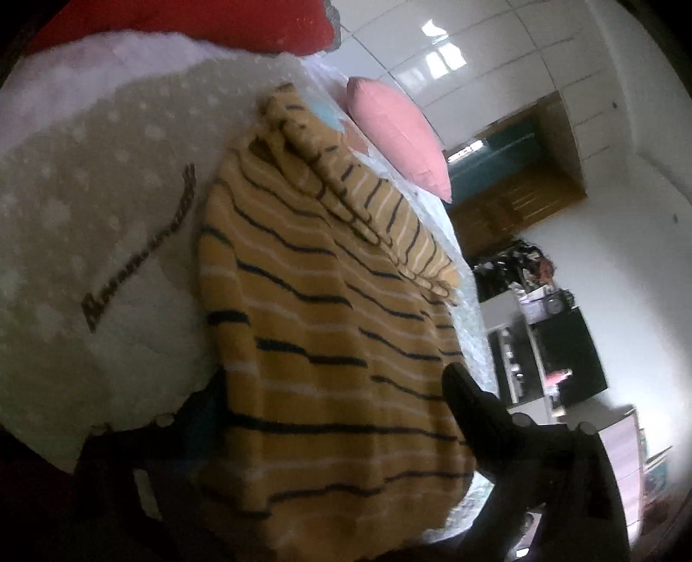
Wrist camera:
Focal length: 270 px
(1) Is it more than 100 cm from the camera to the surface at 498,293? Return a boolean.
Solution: true
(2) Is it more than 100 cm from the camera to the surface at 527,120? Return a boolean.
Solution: true
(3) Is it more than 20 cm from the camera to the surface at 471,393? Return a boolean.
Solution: false
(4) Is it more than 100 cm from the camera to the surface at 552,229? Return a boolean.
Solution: true
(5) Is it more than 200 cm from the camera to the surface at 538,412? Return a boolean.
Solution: false
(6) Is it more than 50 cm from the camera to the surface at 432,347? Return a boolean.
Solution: false
